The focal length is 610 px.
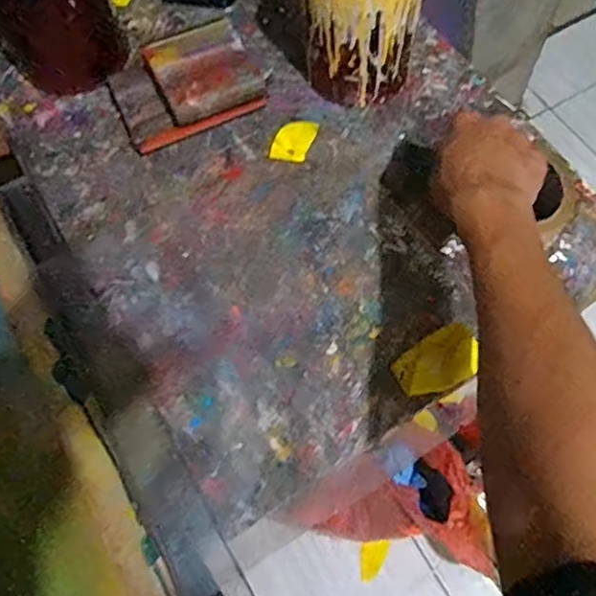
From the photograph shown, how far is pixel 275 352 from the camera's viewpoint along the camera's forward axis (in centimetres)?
49.9

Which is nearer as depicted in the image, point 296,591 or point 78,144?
point 78,144

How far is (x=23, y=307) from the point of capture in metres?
0.505

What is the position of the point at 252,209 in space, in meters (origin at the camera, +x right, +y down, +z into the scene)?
(-0.041, -0.080, 0.553)

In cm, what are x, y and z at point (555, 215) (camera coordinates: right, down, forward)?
(20.6, -6.6, 47.5)

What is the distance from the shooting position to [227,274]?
0.530 metres

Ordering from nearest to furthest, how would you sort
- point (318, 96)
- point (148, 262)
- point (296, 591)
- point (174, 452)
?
point (174, 452), point (148, 262), point (318, 96), point (296, 591)

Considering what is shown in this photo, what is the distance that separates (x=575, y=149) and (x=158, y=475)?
3.813 feet

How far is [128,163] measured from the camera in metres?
0.576

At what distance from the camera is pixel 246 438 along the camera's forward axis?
0.472 metres

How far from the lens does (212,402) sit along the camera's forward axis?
48.5 cm

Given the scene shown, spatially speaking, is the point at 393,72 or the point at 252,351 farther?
the point at 393,72

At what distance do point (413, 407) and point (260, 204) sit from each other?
0.742 feet

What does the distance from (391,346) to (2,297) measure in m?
0.317

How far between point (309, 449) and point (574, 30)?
4.388 ft

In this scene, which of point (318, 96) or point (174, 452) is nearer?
point (174, 452)

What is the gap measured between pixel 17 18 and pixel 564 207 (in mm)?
542

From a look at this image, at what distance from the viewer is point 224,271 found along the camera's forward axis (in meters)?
0.530

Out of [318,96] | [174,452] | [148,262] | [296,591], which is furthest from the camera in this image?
[296,591]

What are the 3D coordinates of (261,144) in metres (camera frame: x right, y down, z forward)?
(-0.035, -0.147, 0.580)

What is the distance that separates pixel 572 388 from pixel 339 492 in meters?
0.527

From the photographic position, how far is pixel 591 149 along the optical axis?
1283mm

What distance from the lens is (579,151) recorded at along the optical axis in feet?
4.190
